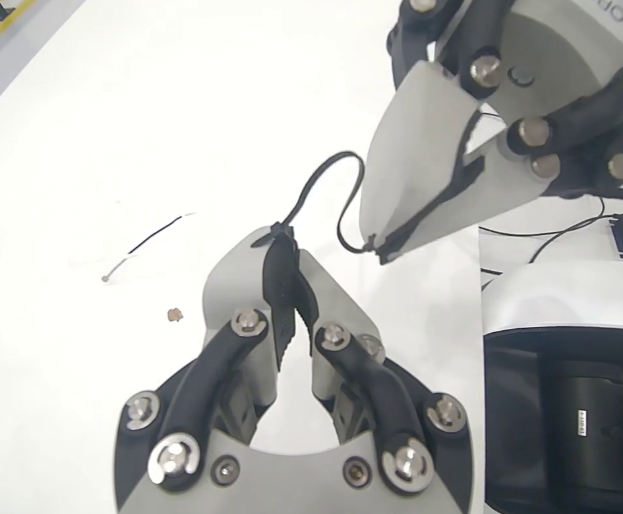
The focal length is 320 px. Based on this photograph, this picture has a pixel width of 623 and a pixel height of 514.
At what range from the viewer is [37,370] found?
0.765 feet

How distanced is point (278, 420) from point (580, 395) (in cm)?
59.7

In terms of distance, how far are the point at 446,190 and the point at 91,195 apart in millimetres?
348

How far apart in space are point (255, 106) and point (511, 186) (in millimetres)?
329

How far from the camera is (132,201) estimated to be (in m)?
0.299

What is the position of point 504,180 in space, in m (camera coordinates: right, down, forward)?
(0.051, -0.020, 0.085)

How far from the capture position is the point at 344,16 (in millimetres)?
423

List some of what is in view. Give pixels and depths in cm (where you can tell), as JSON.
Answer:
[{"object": "thin strip", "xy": [163, 228], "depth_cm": 28.7}, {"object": "thin black zip tie", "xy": [321, 172]}]

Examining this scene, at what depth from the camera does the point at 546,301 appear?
53.8cm

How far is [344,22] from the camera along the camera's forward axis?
41.6 centimetres

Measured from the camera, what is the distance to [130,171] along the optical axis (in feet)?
1.032

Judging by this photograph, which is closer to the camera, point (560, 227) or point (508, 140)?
point (508, 140)

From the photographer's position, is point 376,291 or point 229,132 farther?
point 229,132

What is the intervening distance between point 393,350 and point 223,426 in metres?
0.194

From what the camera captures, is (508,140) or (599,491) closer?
(508,140)

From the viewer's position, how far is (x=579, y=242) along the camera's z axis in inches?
37.52

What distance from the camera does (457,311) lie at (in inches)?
10.09

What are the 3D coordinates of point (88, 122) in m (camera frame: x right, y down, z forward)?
(-0.264, -0.159, 0.344)
